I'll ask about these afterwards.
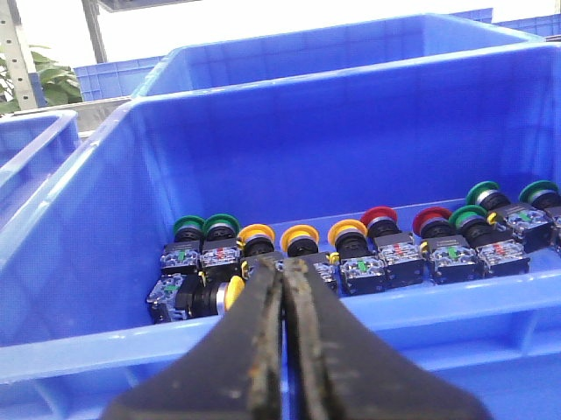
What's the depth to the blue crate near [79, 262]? 26.2 centimetres.
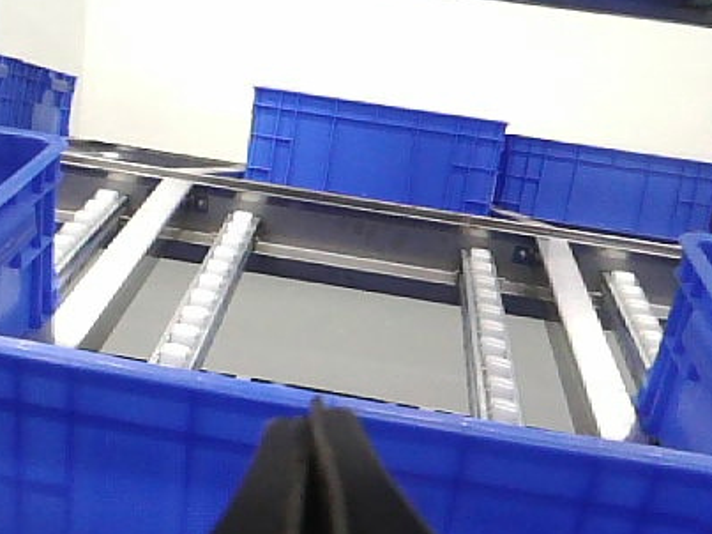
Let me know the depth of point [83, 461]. 46.4 centimetres.
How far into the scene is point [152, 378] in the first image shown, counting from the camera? 6.1 centimetres.
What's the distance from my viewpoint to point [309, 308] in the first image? 8.7 centimetres.
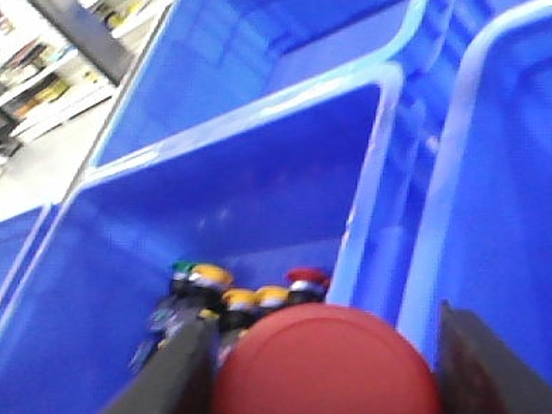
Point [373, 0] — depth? 80.7 centimetres.
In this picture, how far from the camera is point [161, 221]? 71.0 centimetres.
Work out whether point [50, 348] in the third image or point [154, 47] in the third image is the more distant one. Point [154, 47] in the third image.
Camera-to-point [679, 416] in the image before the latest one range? 70.8 centimetres.
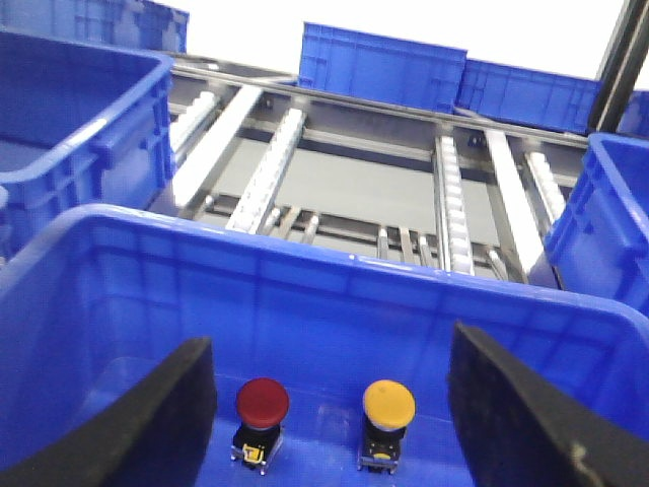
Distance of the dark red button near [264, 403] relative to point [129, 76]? 48.9 centimetres.
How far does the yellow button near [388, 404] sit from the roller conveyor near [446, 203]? 47.9 centimetres.
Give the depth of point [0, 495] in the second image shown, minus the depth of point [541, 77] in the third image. 10.0 centimetres.
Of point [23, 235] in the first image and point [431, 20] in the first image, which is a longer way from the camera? Point [431, 20] in the first image.
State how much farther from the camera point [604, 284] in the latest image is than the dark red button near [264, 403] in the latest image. 16.1 centimetres.
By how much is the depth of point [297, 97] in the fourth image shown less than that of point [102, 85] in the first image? 42.2 centimetres.
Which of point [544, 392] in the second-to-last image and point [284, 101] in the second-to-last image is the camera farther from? Point [284, 101] in the second-to-last image.
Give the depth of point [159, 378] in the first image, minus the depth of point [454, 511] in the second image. -40.2 centimetres.
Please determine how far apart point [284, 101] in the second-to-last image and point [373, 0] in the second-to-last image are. 36.4 centimetres.
